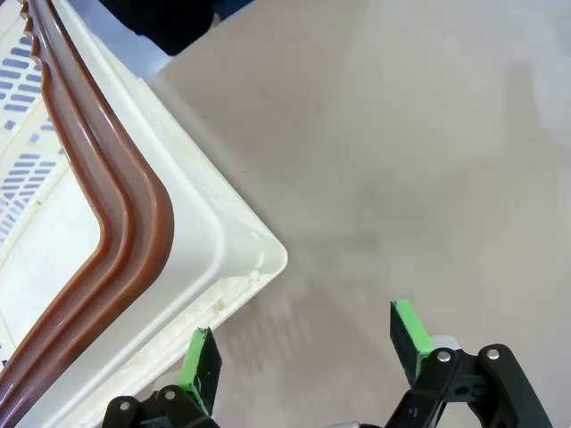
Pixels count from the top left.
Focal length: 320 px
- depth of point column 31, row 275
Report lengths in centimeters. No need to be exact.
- About 29 centimeters
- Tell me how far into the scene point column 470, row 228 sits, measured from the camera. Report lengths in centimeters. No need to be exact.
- About 22 centimeters
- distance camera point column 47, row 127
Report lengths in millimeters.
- About 239 millimeters
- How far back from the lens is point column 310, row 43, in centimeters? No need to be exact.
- About 26 centimeters
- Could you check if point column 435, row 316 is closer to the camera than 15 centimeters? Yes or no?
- No
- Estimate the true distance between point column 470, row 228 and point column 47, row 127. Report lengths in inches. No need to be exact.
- About 15 inches
